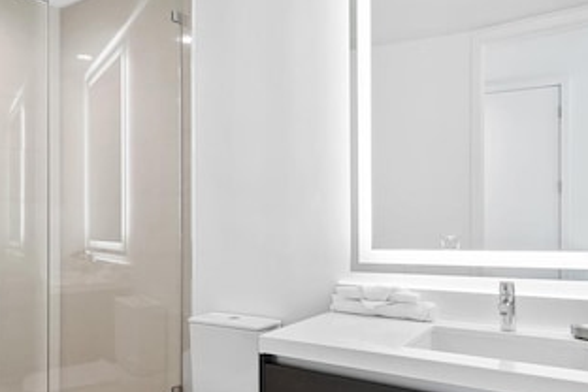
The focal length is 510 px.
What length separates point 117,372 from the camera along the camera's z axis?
2300 mm

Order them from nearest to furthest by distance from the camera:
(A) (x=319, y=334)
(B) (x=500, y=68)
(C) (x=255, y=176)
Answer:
(A) (x=319, y=334) → (B) (x=500, y=68) → (C) (x=255, y=176)

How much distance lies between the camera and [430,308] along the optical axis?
5.59ft

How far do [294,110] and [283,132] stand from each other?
0.33ft

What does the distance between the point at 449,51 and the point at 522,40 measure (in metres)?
0.24

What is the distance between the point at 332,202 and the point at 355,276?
0.30 meters

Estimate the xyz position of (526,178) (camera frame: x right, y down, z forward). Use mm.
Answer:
(738, -49, 1701)

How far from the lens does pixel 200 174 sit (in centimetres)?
239

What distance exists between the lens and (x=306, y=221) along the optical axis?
2.06m

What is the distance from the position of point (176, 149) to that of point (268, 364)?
1.32 meters

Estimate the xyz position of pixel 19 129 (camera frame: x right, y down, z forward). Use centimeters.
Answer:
(-137, -33, 253)

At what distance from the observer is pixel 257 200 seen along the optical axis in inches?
86.2

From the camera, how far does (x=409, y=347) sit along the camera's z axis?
1.36 m

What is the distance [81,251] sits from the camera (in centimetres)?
232

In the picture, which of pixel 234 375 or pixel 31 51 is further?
pixel 31 51

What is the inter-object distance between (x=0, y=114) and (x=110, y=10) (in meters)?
0.75

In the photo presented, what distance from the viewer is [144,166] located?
7.91 ft

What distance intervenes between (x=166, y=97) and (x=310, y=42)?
2.54ft

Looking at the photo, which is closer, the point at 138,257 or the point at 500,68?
the point at 500,68

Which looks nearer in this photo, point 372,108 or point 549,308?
point 549,308

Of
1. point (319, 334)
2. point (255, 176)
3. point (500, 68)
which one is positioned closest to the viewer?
point (319, 334)

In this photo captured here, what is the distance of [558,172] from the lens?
1644mm

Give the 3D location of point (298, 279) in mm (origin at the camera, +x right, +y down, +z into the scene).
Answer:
(15, 344, 2051)
